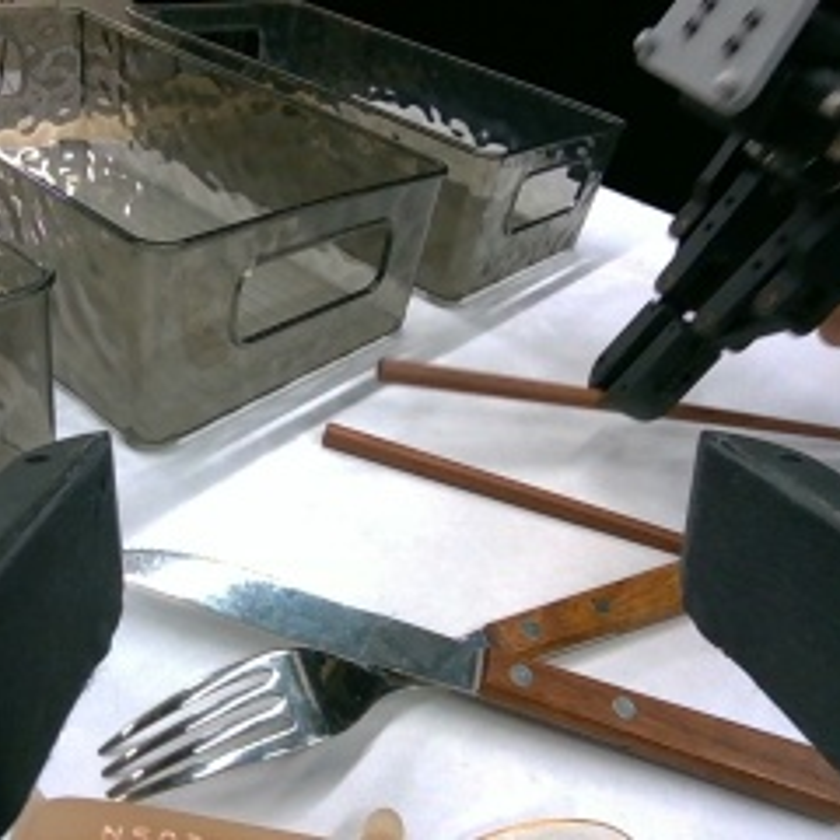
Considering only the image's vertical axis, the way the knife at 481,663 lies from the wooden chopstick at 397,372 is down.
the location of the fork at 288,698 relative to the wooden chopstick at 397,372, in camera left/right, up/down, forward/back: 3.4 centimetres left, 8.3 centimetres down and 12.6 centimetres back
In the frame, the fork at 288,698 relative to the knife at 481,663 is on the left.
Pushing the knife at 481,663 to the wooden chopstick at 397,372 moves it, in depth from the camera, farther
